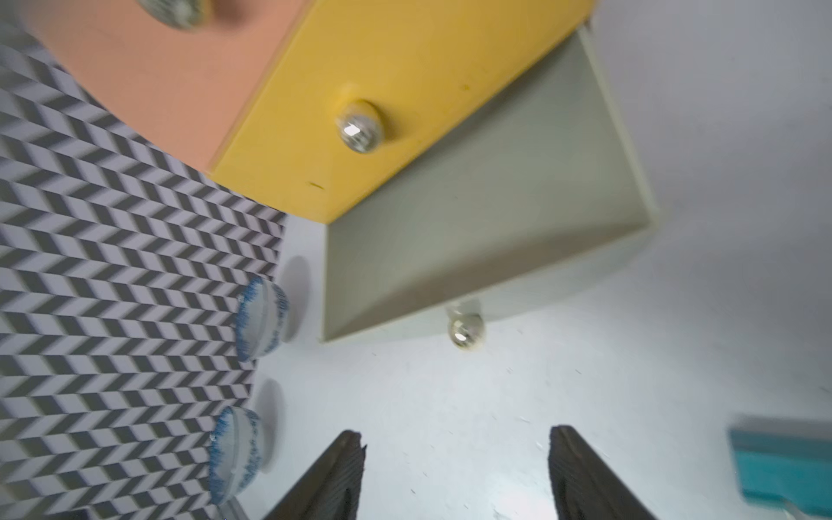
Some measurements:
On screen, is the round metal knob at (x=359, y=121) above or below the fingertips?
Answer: Above.
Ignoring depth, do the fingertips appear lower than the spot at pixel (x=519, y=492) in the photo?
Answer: No.
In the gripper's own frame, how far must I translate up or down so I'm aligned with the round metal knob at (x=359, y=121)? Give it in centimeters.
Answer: Up by 8.4 cm.
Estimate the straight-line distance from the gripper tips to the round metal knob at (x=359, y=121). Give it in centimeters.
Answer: Roughly 12.5 cm.
